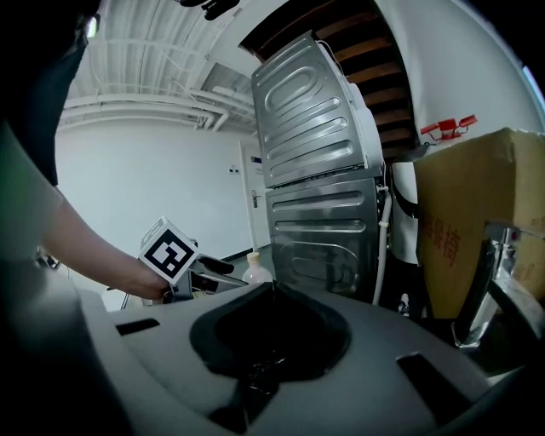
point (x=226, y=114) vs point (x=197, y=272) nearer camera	point (x=197, y=272)
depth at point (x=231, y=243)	211cm
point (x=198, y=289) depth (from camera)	18cm
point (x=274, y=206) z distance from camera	65cm
